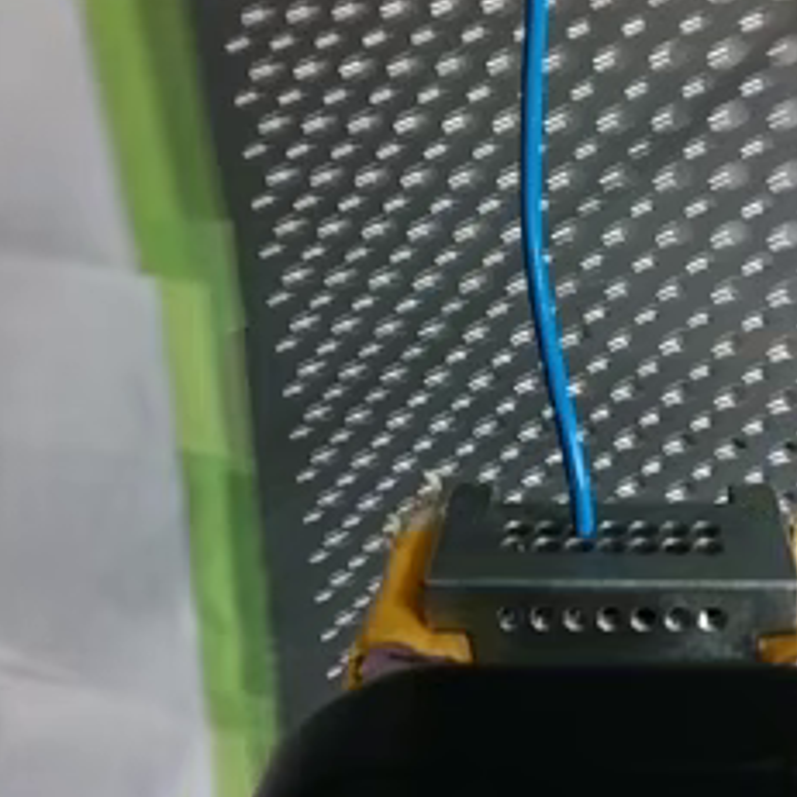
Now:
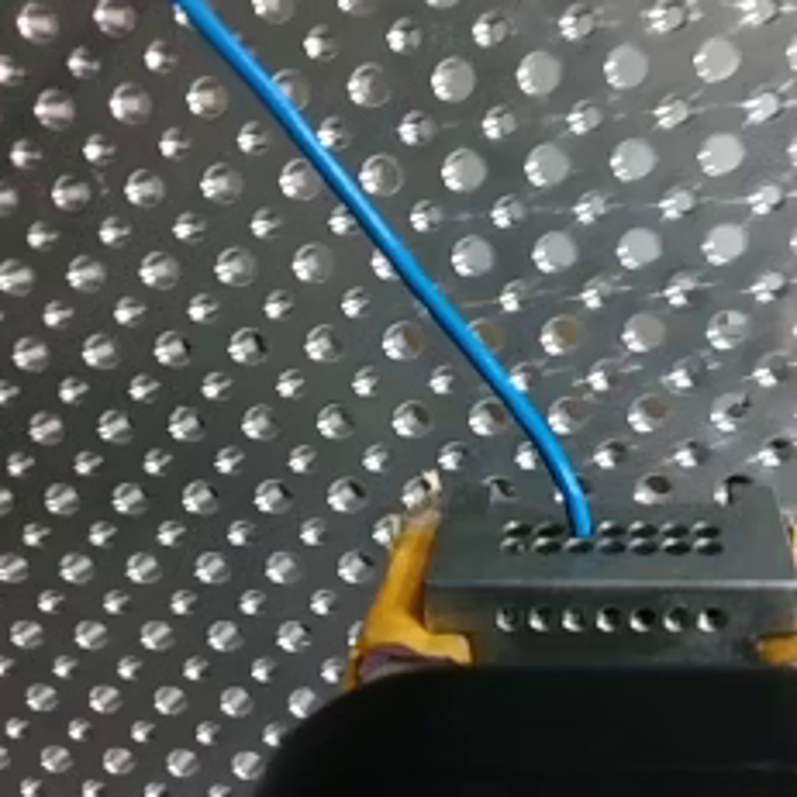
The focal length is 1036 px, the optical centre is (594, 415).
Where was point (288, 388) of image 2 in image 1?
[700, 423]
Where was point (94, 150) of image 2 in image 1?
[593, 258]
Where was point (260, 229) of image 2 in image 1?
[698, 319]
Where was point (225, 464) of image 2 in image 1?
[650, 467]
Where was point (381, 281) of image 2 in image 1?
[777, 360]
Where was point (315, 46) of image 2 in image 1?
[755, 207]
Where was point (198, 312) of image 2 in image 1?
[647, 368]
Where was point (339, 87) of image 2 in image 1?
[767, 234]
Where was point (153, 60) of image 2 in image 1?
[642, 206]
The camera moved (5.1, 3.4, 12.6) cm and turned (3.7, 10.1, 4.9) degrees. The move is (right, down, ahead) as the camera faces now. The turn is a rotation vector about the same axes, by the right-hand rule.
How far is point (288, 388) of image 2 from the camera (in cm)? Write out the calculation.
In image 1: (700, 423)
Lens distortion: small
Without the rotation = (700, 423) rotated by (-3.7, -10.1, -4.9) degrees = (520, 489)
Parallax in x = 520 - 288 = 232 px
Pixels from centre = 520 - 594 = -74 px
Depth = (focal length * move right - pixels from centre * move ahead) / parallax = (1036 * 5.1 - (-74) * 12.6) / 232 = (5283.6 - (-932.4)) / 232 = 6216 / 232 = 26.8 cm
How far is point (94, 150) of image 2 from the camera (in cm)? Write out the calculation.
In image 1: (593, 258)
Lens distortion: small
Without the rotation = (593, 258) rotated by (-3.7, -10.1, -4.9) degrees = (399, 332)
Parallax in x = 399 - 94 = 305 px
Pixels from centre = 399 - 594 = -195 px
Depth = (focal length * move right - pixels from centre * move ahead) / parallax = (1036 * 5.1 - (-195) * 12.6) / 305 = (5283.6 - (-2457)) / 305 = 7740.6 / 305 = 25.4 cm
